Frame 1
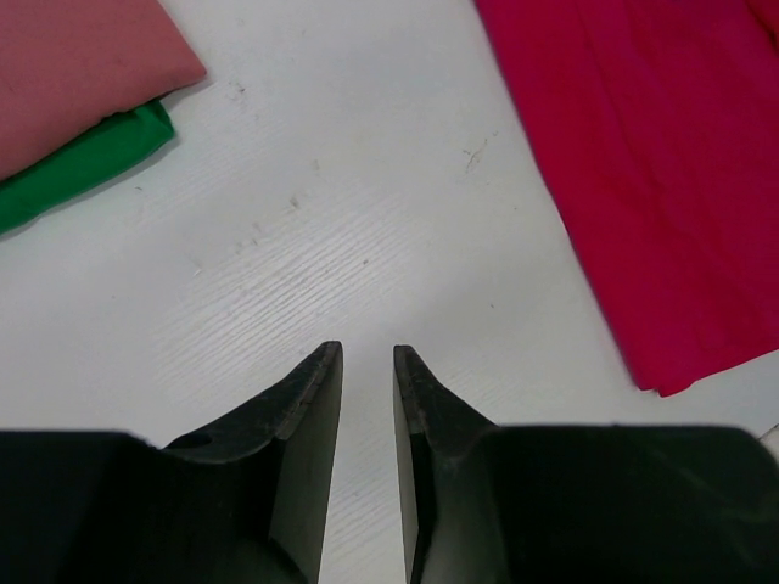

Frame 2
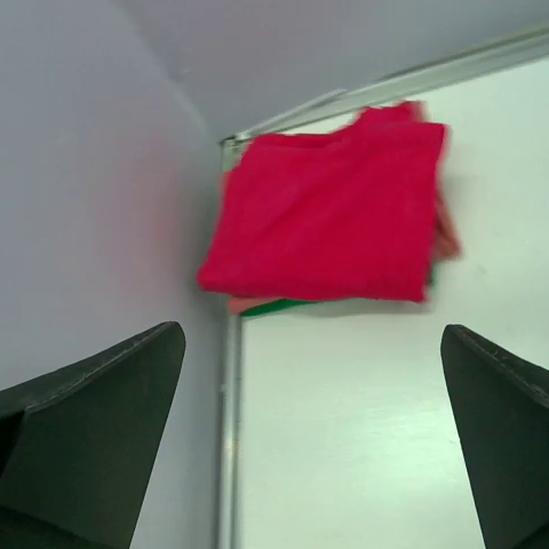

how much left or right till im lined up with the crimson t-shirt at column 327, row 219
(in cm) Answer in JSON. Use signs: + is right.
{"right_cm": 0.4}
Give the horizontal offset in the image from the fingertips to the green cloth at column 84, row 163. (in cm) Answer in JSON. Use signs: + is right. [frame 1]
{"right_cm": -18.2}
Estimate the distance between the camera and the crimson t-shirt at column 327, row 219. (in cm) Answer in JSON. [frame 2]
{"value_cm": 48.0}
